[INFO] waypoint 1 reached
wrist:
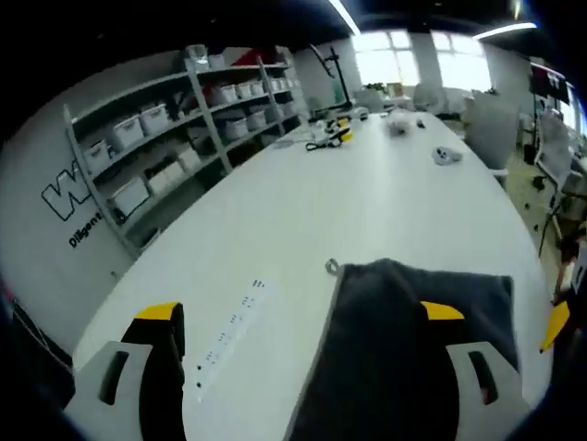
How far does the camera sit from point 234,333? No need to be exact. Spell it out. One foot.
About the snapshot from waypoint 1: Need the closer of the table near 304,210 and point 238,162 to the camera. The table near 304,210.
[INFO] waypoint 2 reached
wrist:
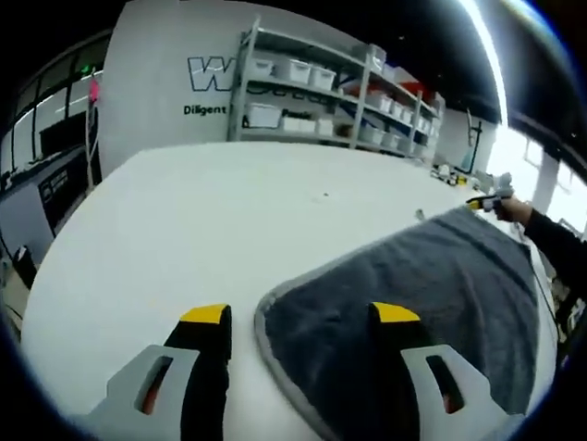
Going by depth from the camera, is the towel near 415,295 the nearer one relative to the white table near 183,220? Yes.
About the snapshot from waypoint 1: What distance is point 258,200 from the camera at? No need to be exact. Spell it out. Two feet.
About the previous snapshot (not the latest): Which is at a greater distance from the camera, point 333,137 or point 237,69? Point 237,69.
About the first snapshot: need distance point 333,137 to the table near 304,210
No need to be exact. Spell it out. Two feet.
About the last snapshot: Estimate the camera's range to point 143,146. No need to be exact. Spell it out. Six feet.
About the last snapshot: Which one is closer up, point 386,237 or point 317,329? Point 317,329.
